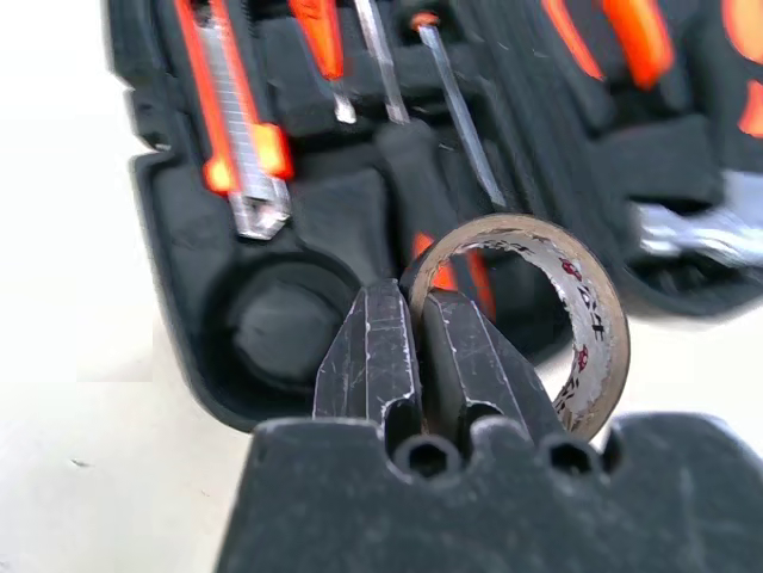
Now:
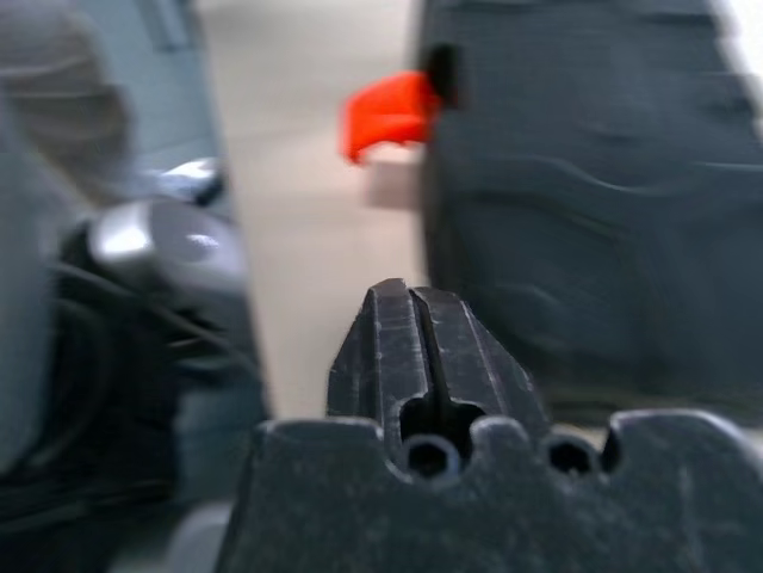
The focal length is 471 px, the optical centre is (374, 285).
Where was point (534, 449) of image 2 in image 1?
on the gripper
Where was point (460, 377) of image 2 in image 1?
on the gripper
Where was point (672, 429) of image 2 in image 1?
on the gripper
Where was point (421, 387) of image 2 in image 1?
on the gripper
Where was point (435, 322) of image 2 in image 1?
on the gripper
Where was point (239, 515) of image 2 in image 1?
on the gripper
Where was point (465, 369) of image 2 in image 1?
on the gripper
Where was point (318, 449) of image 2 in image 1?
on the gripper
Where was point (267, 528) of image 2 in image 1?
on the gripper
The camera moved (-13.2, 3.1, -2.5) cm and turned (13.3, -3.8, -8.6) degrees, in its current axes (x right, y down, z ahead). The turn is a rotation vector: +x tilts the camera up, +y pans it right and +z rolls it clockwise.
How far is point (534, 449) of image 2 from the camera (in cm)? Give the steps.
In image 1: it moves with the camera, so can't triangulate
Depth by eye ~ 5.9 cm
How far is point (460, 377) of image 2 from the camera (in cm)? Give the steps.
In image 1: it moves with the camera, so can't triangulate
Depth by eye ~ 6.5 cm
